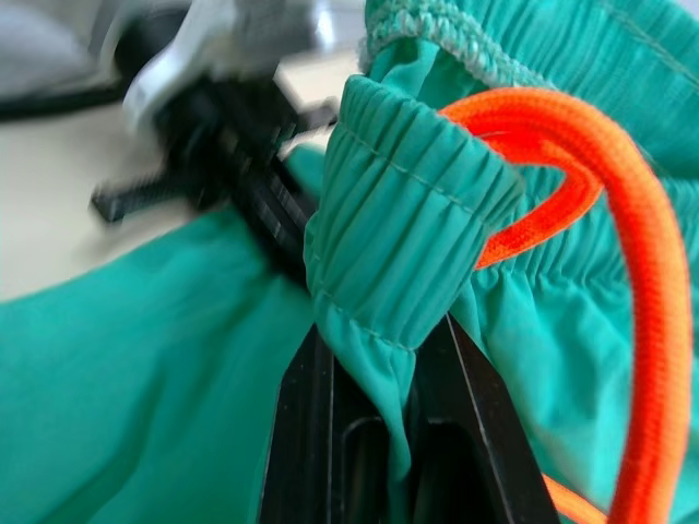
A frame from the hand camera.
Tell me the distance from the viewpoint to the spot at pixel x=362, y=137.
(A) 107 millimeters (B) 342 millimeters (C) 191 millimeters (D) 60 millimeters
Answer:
(D)
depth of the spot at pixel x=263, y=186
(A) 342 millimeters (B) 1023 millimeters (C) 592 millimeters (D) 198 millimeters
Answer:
(D)
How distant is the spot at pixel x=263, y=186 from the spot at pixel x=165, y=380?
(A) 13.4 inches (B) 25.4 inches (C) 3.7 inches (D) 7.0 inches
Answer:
(C)
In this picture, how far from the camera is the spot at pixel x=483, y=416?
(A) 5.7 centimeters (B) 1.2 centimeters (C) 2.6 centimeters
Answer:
(A)
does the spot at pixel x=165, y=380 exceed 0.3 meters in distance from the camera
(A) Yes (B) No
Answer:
(B)
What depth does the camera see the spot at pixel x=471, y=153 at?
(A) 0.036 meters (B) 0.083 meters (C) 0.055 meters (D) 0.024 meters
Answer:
(C)
